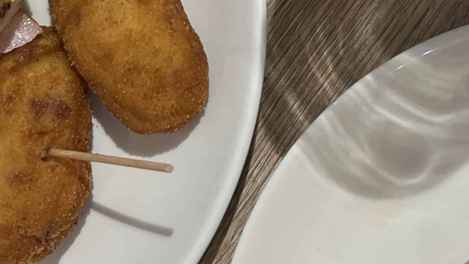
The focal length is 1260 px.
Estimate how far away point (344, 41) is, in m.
0.399
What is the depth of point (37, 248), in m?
0.395
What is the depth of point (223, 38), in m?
0.393
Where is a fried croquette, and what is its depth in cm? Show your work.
Position in the image: (16, 157)
Opposite edges: (1, 262), (48, 30)
Span in pixels = sqrt((48 - 1)**2 + (262 - 30)**2) = 237 px
True span ~ 7.4 cm
Distance = focal length * true span / span in pixels = 1260 * 7.4 / 237 = 39.3 cm
